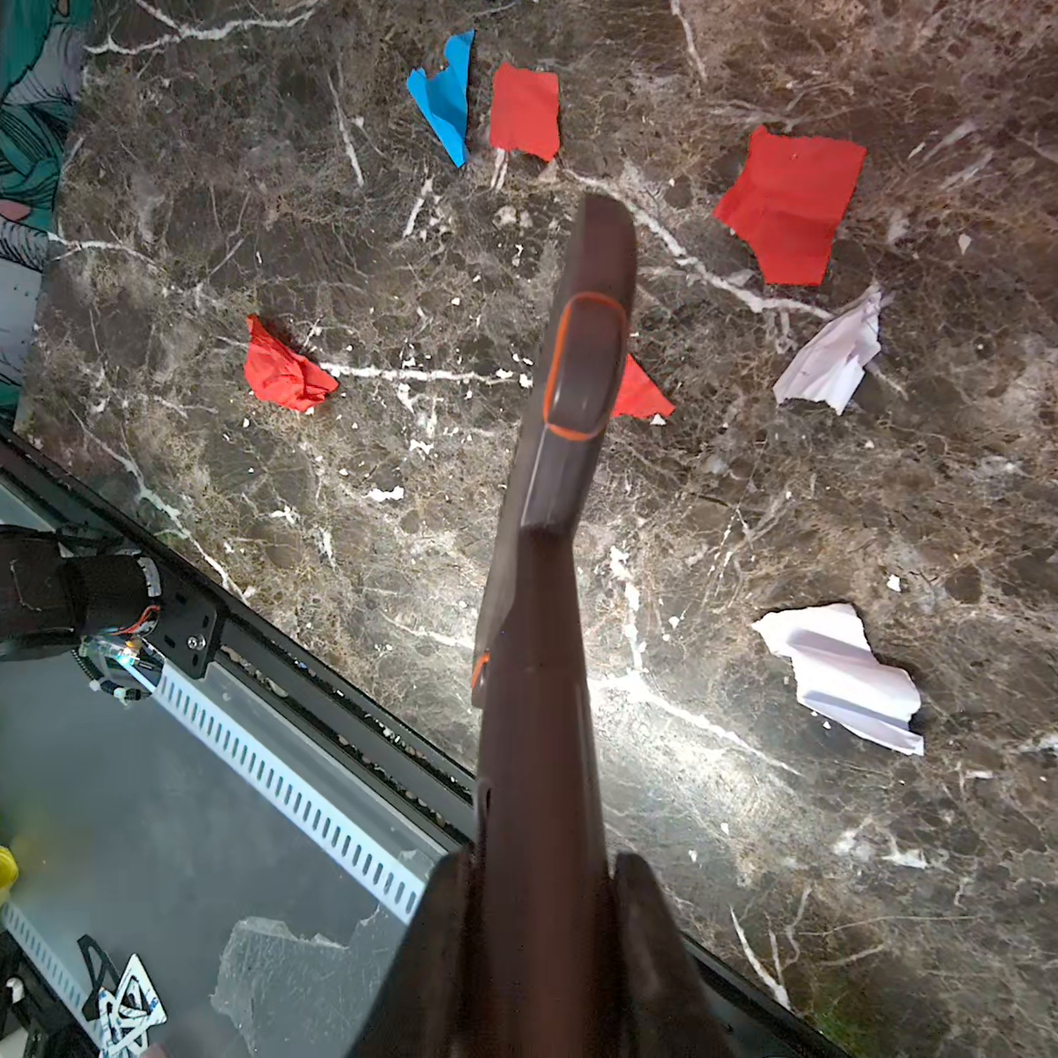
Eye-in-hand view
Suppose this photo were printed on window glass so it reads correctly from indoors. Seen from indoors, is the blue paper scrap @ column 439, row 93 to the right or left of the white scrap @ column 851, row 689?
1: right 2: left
2

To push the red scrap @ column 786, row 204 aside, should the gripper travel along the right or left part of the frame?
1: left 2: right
2

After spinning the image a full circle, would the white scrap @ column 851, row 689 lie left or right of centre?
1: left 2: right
2

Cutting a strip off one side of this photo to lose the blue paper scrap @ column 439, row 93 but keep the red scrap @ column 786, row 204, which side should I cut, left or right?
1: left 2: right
1

